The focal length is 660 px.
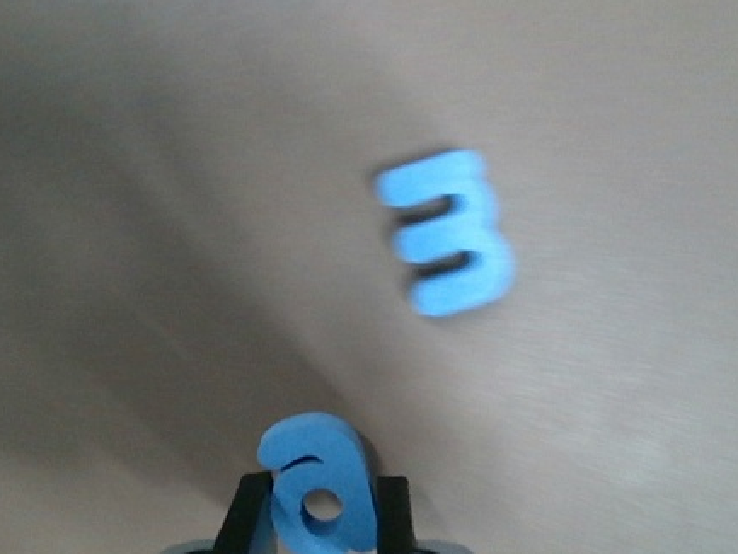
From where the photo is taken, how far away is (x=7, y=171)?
16.1 centimetres

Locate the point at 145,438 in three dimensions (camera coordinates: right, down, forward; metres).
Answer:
(-0.057, 0.041, 0.167)

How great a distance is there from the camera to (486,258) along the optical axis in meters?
0.16

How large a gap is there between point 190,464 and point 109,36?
108 mm

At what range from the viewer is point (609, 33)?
0.16m

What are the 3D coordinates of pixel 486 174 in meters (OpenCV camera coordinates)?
(0.029, -0.025, 0.162)

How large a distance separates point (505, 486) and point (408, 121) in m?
0.10

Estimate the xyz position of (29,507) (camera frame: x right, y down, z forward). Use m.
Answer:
(-0.087, 0.059, 0.169)

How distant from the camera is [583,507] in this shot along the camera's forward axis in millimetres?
170

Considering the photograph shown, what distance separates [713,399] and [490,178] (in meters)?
0.08

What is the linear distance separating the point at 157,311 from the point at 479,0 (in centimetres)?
10.9

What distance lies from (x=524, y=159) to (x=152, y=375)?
0.351ft

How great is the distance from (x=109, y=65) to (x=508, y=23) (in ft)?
0.32

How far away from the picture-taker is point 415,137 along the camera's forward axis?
161mm

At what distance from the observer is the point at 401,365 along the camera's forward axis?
16.6cm

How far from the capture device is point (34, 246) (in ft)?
0.53

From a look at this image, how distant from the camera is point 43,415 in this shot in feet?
0.55

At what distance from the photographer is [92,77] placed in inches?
6.26
